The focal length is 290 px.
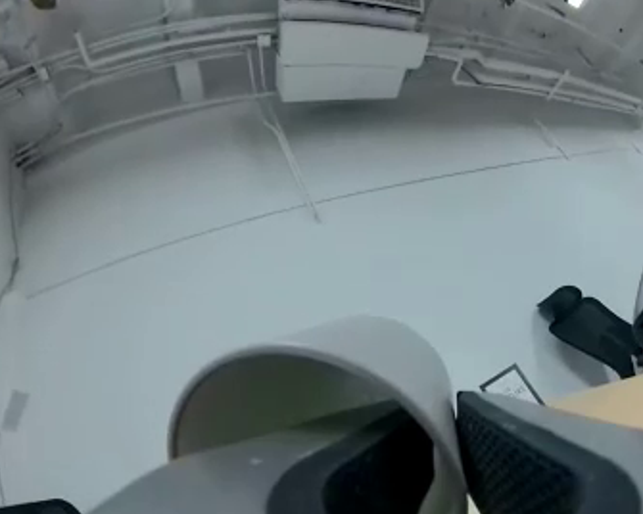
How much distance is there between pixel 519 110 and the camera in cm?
235.0

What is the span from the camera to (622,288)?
52.30 inches

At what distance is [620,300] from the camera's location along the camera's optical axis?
1281 mm

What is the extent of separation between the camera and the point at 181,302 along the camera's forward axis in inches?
51.29

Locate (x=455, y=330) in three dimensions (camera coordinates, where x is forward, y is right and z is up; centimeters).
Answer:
(123.8, 60.9, -35.9)

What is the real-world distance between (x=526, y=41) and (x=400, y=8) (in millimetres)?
2481

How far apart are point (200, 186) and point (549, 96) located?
3073mm

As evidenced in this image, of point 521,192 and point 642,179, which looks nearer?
point 521,192

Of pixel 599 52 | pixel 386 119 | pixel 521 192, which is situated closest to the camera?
pixel 521 192

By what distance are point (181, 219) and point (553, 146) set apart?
3064mm

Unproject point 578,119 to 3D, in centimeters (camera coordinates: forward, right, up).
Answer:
(250.2, 312.0, 186.3)

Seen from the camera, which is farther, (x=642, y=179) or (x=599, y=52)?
(x=599, y=52)

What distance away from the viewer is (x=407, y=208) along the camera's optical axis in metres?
1.589

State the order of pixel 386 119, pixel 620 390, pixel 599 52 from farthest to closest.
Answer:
pixel 599 52 > pixel 386 119 > pixel 620 390

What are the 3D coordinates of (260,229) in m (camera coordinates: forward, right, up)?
(1.488, -0.300, 0.133)

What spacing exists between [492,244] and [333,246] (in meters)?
0.926

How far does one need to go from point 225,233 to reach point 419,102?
1819 millimetres

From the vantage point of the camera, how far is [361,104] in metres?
2.060

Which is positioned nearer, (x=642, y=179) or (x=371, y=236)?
(x=371, y=236)

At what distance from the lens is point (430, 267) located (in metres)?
1.401

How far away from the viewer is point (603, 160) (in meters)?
2.111

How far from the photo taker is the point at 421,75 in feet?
7.682

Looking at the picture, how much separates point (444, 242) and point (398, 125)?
1020 mm
